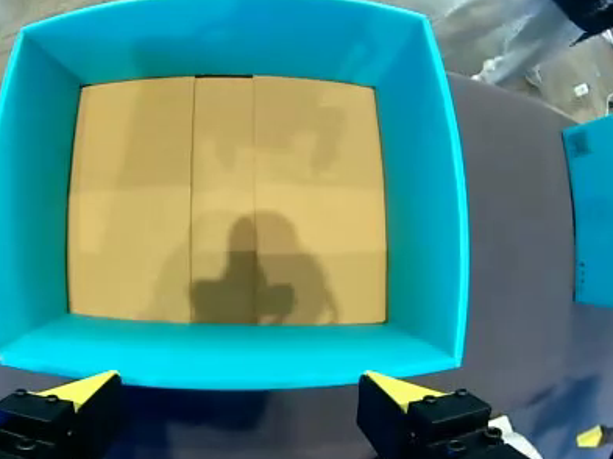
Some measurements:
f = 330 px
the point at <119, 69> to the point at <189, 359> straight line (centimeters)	30.8
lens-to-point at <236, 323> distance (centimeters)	32.3
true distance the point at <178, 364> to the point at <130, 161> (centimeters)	22.5
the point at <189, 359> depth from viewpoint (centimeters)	21.5
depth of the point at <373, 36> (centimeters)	27.7
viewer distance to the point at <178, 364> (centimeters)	20.4
